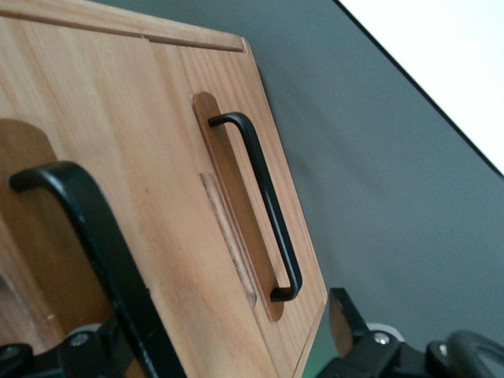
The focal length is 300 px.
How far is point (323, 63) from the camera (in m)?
0.31
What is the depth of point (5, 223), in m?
0.11
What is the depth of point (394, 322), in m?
0.38
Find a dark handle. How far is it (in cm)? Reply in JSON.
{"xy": [65, 179], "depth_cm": 10.3}
